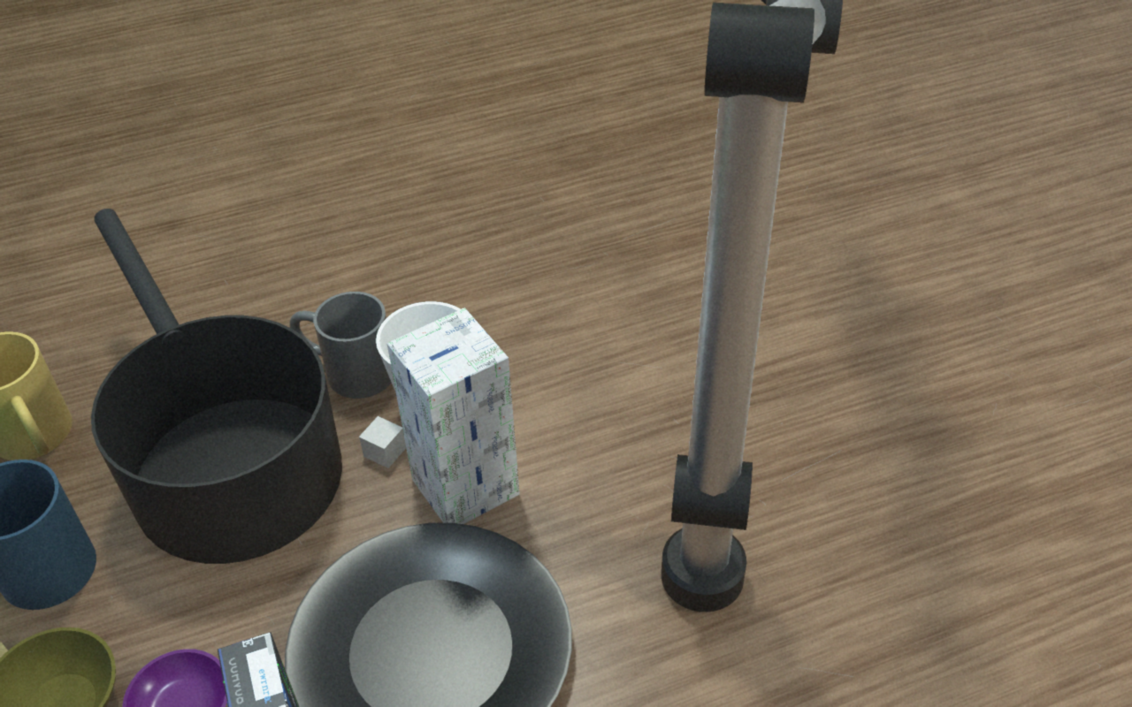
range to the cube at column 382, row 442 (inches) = 43.5
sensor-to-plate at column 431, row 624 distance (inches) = 39.3
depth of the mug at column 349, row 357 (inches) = 44.9
